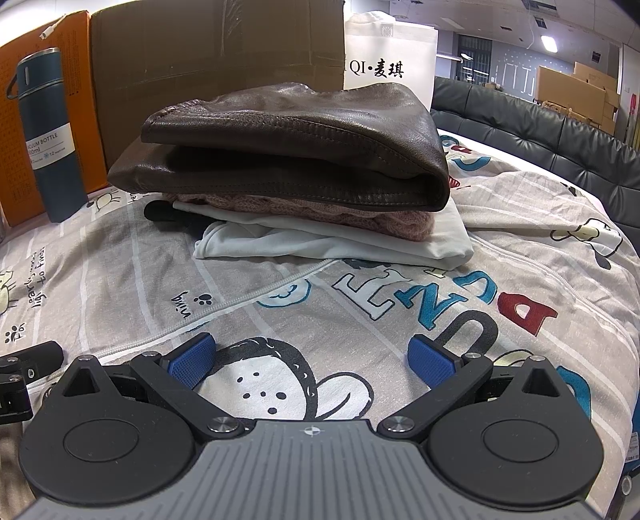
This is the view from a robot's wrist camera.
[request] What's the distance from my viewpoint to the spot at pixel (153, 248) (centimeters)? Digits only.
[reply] 20.9
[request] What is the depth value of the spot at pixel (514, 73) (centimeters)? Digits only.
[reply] 370.4
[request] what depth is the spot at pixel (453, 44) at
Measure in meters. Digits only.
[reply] 4.131
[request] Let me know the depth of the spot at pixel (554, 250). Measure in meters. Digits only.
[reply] 0.184
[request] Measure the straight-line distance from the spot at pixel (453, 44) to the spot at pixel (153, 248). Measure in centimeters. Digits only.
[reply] 650.2
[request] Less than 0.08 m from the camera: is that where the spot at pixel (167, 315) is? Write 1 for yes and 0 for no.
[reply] 0
